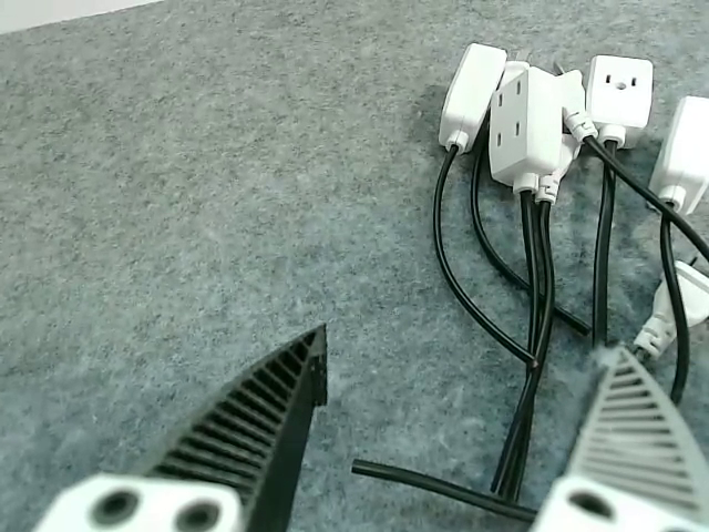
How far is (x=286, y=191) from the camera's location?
25.7 cm

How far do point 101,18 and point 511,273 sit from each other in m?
0.356

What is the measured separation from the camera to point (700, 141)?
0.208 m

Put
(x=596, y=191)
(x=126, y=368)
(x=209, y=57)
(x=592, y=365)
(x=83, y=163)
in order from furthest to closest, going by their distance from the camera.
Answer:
1. (x=209, y=57)
2. (x=83, y=163)
3. (x=596, y=191)
4. (x=126, y=368)
5. (x=592, y=365)

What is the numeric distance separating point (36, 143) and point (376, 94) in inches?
8.09

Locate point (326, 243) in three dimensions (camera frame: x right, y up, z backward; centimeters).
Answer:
(-1.3, 1.0, -23.6)

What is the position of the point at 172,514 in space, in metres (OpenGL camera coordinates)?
(-0.025, -0.035, -0.070)

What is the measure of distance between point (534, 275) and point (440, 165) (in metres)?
0.078

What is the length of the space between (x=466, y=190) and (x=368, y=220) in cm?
5.0

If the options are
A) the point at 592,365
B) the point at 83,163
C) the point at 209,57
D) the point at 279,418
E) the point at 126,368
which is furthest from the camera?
the point at 209,57

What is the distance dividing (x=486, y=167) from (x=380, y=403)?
0.129 metres

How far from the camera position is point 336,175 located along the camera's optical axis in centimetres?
25.8

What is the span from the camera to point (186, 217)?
0.835 feet

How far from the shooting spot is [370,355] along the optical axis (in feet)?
0.663

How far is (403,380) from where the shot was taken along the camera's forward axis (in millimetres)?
195

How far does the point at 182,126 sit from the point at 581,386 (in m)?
0.248

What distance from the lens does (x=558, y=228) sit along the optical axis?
225mm

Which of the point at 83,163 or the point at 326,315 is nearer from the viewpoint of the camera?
the point at 326,315

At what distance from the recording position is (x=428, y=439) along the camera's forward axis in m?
0.182

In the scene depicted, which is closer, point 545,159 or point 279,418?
point 279,418

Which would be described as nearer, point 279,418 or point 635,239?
point 279,418

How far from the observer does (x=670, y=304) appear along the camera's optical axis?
190 mm

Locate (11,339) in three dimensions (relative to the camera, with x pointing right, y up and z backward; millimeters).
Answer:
(-155, -34, -227)
